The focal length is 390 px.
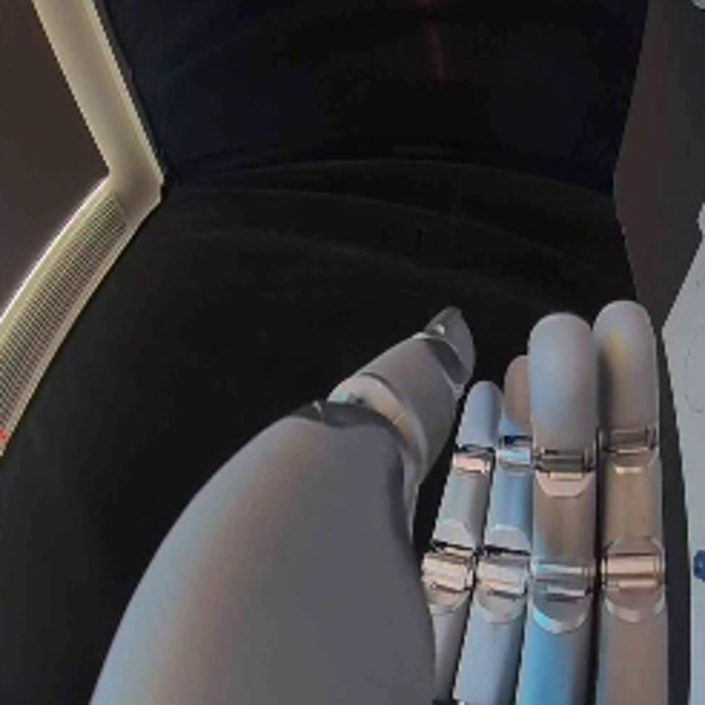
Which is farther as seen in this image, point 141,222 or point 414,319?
point 141,222

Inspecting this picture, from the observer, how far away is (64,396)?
1032 mm

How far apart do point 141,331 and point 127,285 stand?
0.29 metres

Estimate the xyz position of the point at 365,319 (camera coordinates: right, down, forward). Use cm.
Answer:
(2.4, -5.0, 73.7)

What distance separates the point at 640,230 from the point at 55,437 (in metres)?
1.39

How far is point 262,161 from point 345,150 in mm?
343

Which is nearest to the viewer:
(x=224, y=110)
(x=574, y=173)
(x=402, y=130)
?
(x=574, y=173)

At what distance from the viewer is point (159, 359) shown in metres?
0.92

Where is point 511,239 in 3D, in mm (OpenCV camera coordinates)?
(309, -192, 744)

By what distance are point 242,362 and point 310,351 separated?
0.517 ft

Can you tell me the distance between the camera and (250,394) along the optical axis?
0.74 metres

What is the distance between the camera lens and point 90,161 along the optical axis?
55.07 inches

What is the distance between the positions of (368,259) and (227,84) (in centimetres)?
85.7

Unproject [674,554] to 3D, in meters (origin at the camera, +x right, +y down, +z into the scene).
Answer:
(0.269, 0.116, 0.233)

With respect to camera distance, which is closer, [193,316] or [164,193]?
[193,316]

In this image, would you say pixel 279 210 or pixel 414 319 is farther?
pixel 279 210

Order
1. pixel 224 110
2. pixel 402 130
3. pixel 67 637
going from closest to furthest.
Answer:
pixel 67 637 < pixel 402 130 < pixel 224 110

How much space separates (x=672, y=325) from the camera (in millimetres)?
322

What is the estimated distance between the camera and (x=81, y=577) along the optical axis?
675 mm

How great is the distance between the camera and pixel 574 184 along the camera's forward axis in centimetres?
79.7

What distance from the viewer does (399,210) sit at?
2.906 ft

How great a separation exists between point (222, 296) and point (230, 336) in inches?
5.34

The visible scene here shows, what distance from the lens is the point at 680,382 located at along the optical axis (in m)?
0.28
